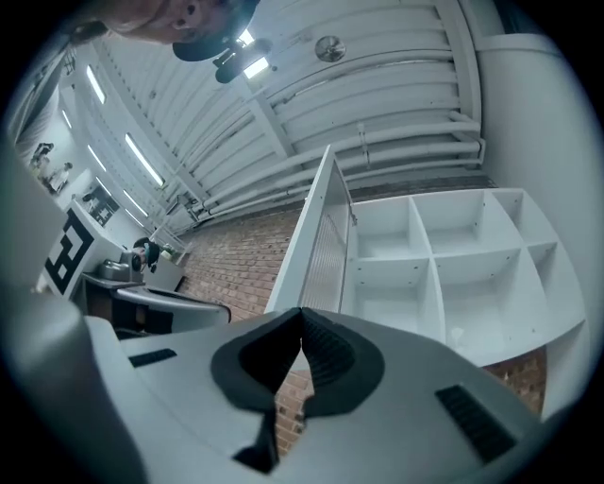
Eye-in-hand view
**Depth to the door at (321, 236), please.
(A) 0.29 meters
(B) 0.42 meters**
A

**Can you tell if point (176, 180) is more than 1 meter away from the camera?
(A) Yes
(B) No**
A

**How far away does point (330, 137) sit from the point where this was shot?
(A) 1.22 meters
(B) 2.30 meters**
A

